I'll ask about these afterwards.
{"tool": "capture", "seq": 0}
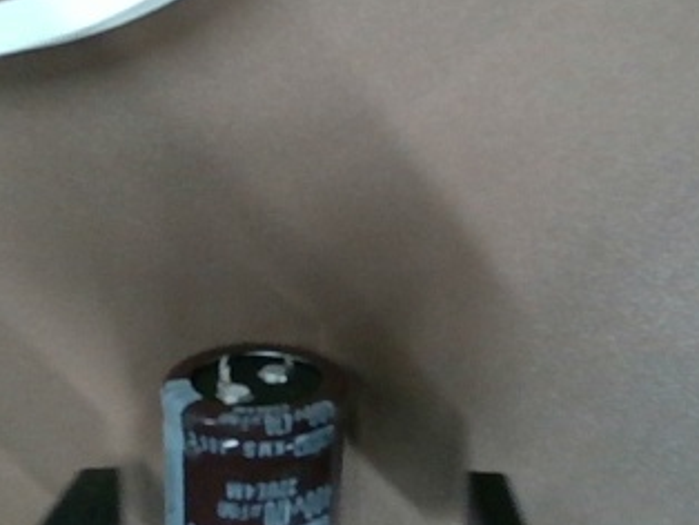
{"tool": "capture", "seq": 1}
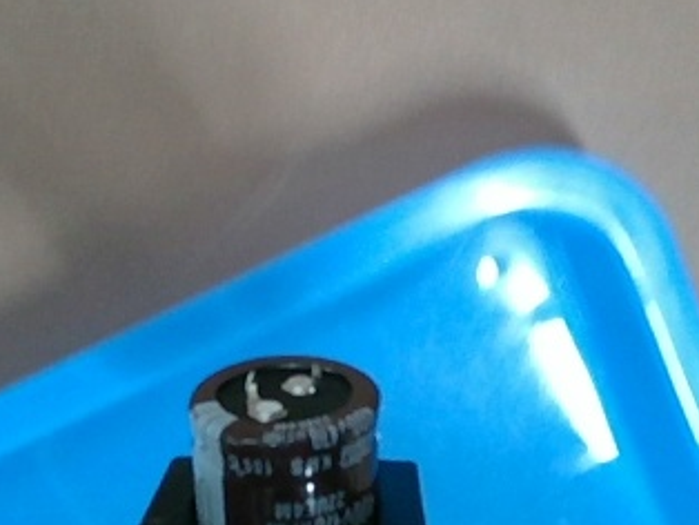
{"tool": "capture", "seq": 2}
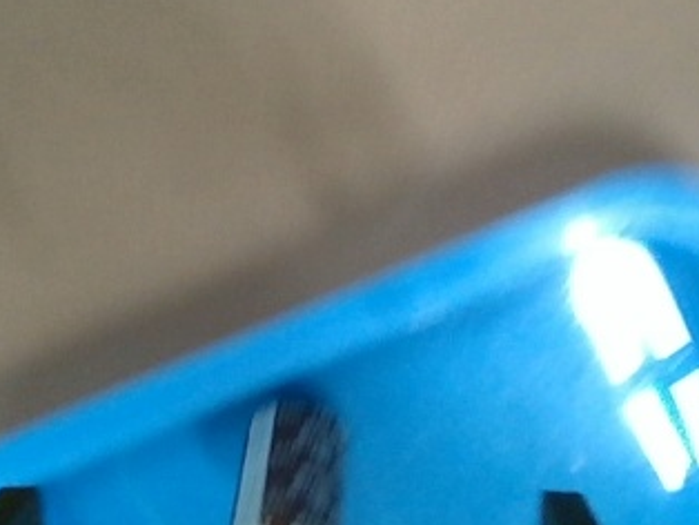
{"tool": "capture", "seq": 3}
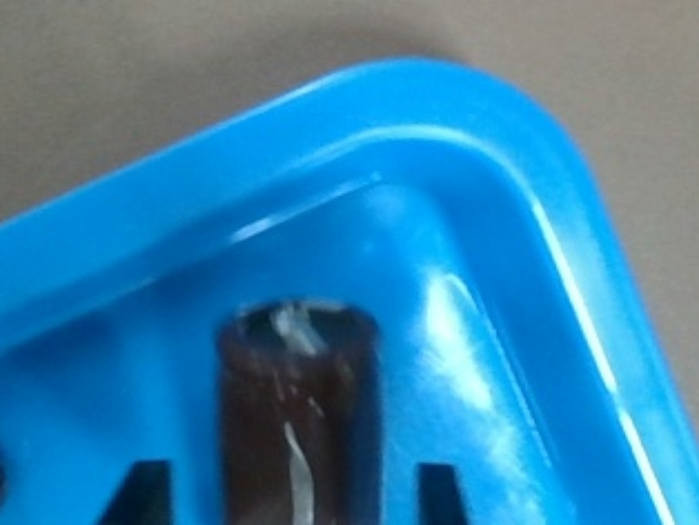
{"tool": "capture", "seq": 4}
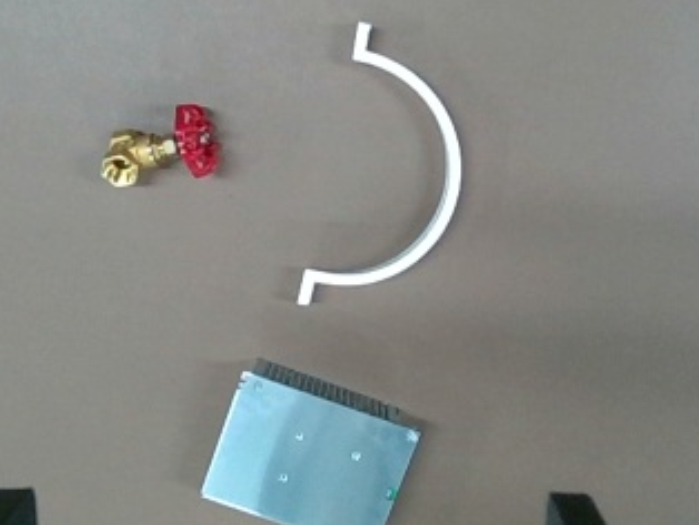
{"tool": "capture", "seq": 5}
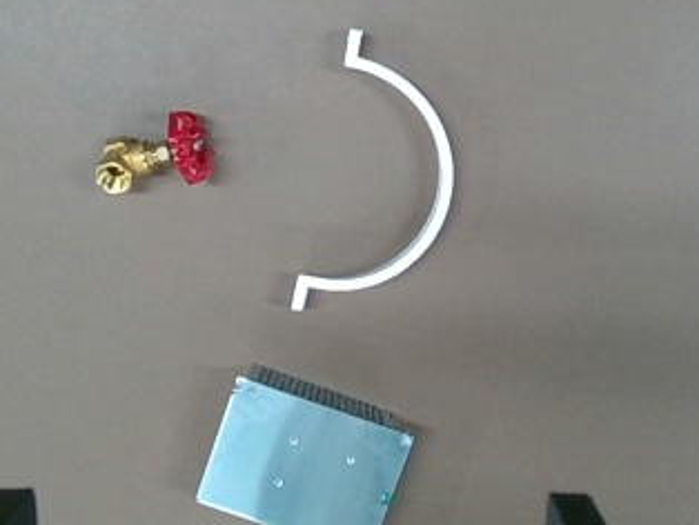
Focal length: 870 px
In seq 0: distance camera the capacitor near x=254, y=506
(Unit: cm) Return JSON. {"answer_cm": 13.6}
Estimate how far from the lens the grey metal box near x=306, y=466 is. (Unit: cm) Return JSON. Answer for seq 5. {"answer_cm": 61.4}
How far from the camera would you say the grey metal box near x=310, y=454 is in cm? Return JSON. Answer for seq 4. {"answer_cm": 61.1}
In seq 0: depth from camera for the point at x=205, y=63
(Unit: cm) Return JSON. {"answer_cm": 14.1}
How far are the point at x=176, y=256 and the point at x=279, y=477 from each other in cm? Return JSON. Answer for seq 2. {"answer_cm": 6.8}
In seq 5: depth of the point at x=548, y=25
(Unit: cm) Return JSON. {"answer_cm": 59.1}
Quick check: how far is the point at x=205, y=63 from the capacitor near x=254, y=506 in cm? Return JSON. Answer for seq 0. {"answer_cm": 7.1}
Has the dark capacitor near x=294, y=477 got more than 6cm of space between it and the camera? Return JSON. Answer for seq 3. {"answer": true}
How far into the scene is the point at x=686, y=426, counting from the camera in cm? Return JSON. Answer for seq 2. {"answer_cm": 25.3}
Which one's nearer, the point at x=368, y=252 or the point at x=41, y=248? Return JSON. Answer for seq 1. {"answer": "point at x=368, y=252"}
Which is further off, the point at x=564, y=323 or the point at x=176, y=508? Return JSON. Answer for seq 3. {"answer": "point at x=176, y=508"}
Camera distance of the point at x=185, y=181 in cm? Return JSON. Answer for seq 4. {"answer_cm": 61.3}
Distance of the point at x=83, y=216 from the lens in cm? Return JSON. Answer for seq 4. {"answer_cm": 61.9}
